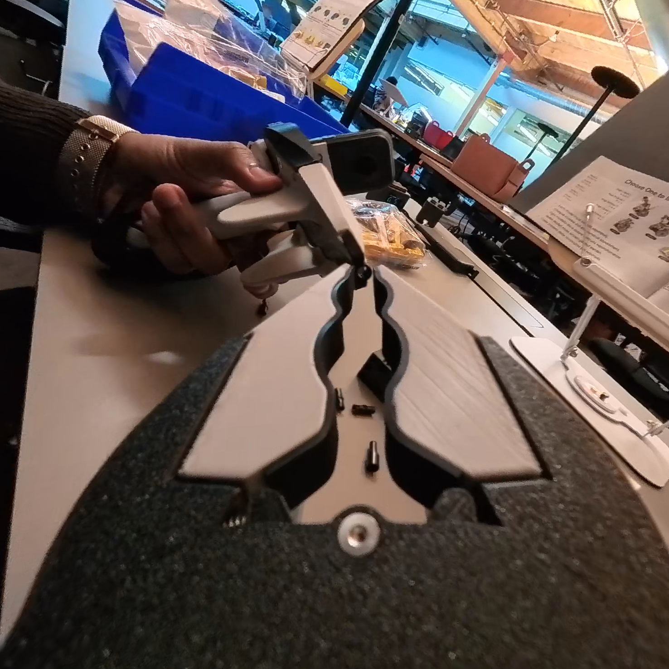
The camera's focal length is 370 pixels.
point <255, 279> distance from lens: 20 centimetres
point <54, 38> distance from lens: 74 centimetres
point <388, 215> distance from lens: 49 centimetres
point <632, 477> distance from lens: 36 centimetres
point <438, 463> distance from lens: 7 centimetres
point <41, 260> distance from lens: 22 centimetres
